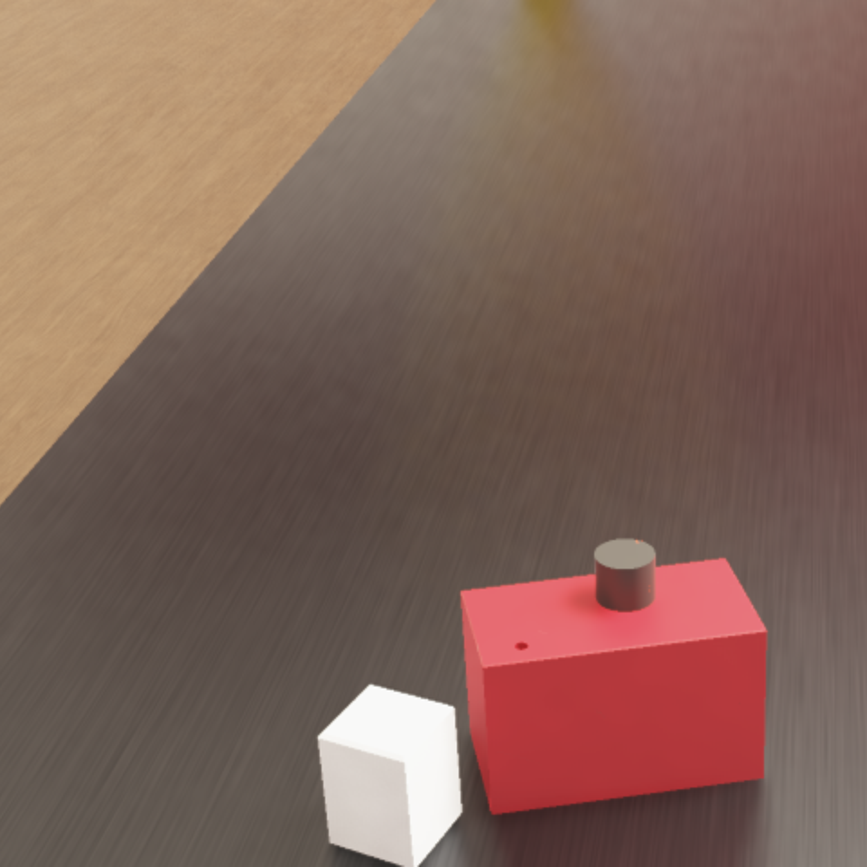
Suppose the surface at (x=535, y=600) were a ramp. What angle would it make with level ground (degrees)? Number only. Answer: 0
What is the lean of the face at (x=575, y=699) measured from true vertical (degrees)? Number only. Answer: 0
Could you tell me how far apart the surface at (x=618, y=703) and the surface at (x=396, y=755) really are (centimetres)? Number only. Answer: 8
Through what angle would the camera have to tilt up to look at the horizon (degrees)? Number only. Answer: 26
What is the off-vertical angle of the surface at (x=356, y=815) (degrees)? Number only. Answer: 0
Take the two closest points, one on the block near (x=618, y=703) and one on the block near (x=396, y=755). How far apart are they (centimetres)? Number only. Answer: 1
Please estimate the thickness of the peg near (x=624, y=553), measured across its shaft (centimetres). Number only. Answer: 2
